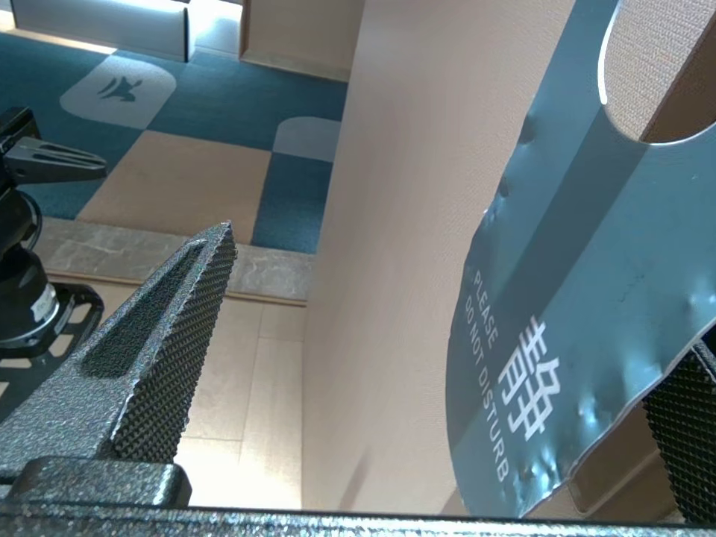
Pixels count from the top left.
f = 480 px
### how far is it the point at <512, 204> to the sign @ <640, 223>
5.2 centimeters

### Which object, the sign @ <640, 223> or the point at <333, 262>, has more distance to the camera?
The point at <333, 262>

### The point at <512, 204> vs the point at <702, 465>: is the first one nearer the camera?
Nope

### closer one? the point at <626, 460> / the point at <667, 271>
The point at <667, 271>

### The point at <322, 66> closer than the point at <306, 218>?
Nope

